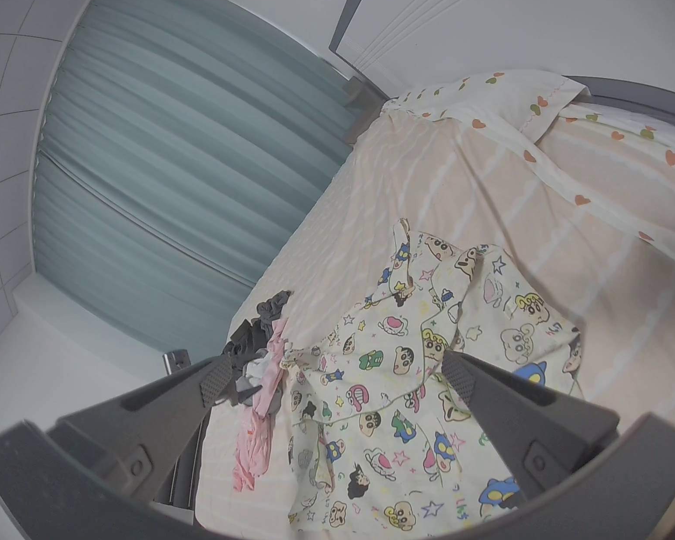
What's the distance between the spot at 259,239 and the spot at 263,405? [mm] 1323 mm
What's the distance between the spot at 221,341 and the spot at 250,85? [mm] 2395 mm
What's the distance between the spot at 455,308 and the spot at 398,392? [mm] 152 mm
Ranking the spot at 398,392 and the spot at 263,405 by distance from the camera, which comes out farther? The spot at 263,405
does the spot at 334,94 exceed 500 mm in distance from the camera Yes
